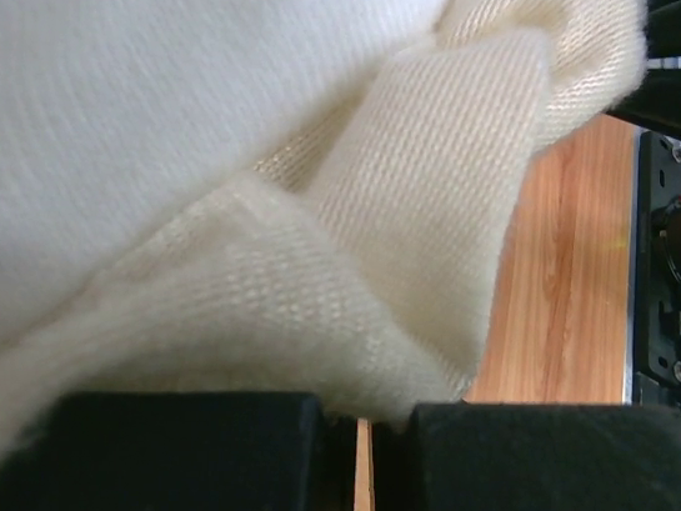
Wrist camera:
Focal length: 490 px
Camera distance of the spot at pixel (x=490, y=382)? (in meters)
About 0.238 meters from the camera.
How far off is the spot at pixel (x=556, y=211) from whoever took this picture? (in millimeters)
296 millimeters or so.
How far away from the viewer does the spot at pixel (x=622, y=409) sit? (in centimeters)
I'd say 3.3 centimeters.
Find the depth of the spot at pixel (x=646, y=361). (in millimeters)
It's roughly 297 millimeters from the lens.
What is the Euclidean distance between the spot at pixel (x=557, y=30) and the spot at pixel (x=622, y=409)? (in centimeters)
Roughly 6.2 centimeters in a straight line.
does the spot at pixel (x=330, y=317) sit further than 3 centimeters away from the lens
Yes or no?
yes
